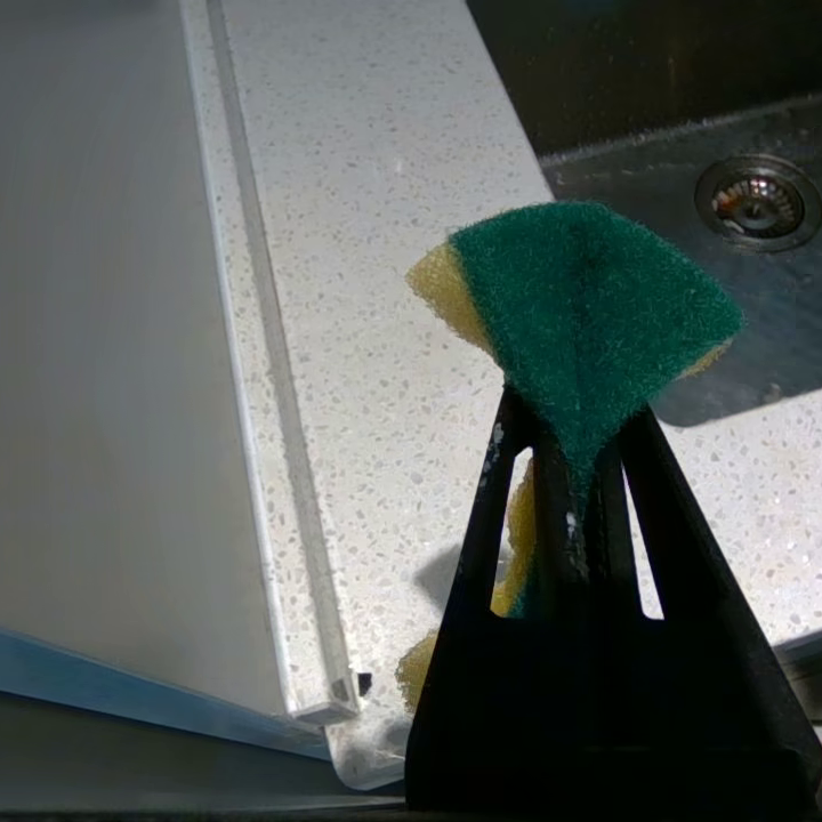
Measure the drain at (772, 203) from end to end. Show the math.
Physical size ≈ 11.6 cm
Edge pixels: (696, 203), (821, 203)
Size in the image = 821 − 696 = 125 px
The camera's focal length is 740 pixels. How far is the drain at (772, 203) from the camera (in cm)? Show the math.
Distance = focal length × physical size ÷ size in the image = 740 × 11.6 ÷ 125 = 68.7 cm
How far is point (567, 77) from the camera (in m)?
0.652
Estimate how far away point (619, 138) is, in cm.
72.0
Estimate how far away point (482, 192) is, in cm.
40.5
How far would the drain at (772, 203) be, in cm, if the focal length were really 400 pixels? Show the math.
Distance = focal length × physical size ÷ size in the image = 400 × 11.6 ÷ 125 = 37.1 cm
